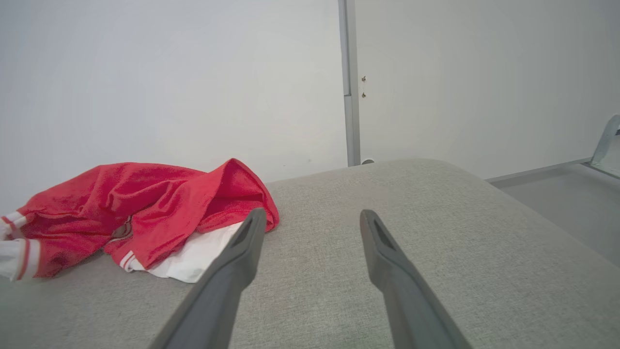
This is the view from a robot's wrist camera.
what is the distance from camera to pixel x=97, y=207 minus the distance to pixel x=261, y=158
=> -331 mm
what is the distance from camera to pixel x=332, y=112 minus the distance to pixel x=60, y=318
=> 350 mm
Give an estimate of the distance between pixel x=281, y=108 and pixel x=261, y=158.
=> 129 mm
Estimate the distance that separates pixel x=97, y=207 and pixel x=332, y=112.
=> 458 mm
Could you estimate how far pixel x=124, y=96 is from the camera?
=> 477 mm
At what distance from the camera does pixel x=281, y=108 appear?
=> 543 mm
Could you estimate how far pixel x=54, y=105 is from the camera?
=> 460 mm
